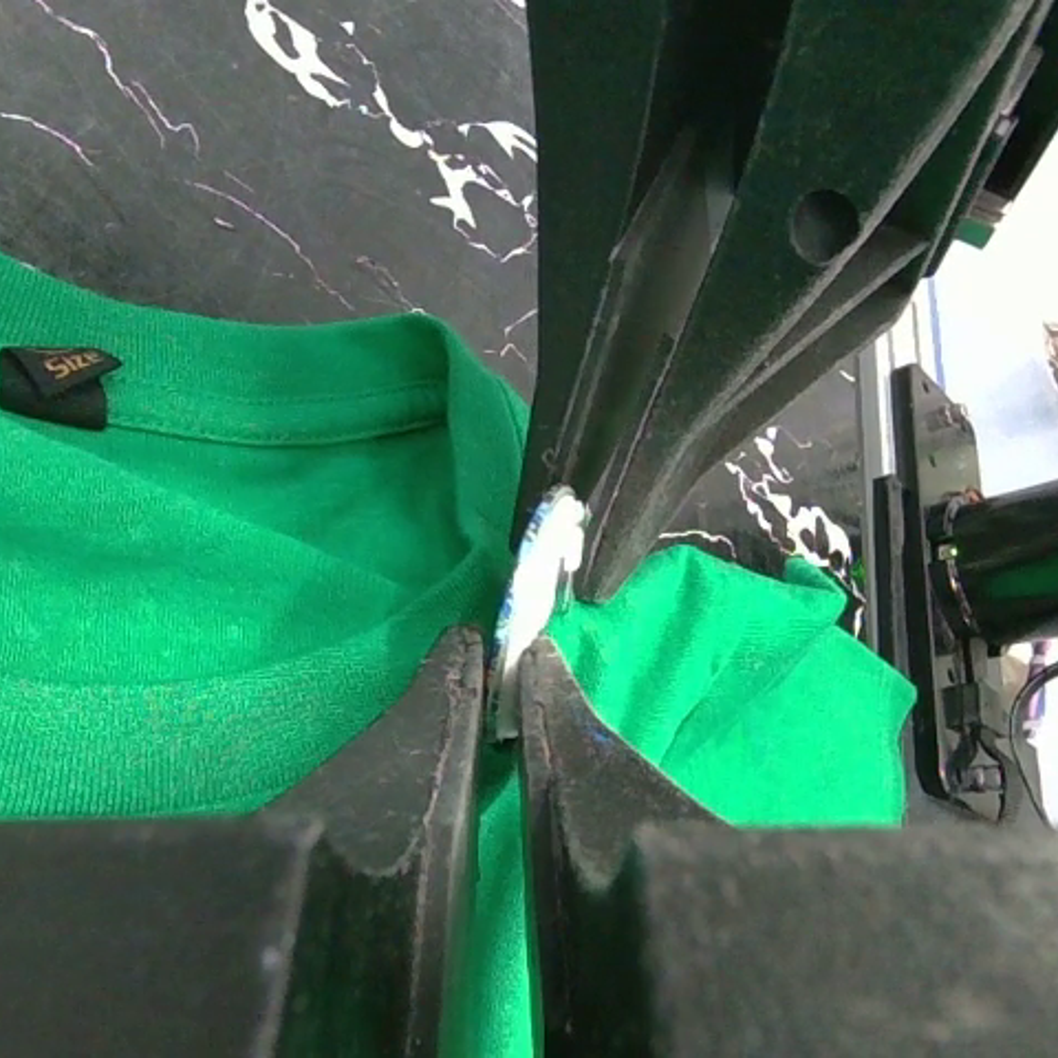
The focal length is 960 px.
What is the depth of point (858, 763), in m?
0.311
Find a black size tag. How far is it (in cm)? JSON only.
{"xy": [47, 380], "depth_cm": 14.8}
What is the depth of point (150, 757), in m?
0.139
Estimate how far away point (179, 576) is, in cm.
15.4
